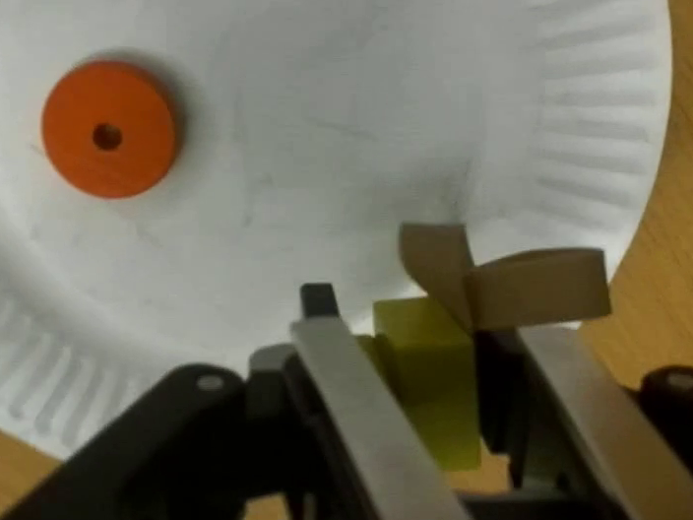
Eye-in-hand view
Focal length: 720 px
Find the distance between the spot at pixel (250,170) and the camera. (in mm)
205
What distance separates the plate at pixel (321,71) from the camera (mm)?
198
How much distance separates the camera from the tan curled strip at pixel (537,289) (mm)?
126
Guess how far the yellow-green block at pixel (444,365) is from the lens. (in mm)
134
